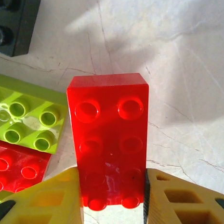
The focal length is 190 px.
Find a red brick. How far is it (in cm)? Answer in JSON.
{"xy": [109, 132], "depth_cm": 7.6}
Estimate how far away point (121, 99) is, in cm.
7.1
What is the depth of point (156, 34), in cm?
10.6
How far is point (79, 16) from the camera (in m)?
0.102
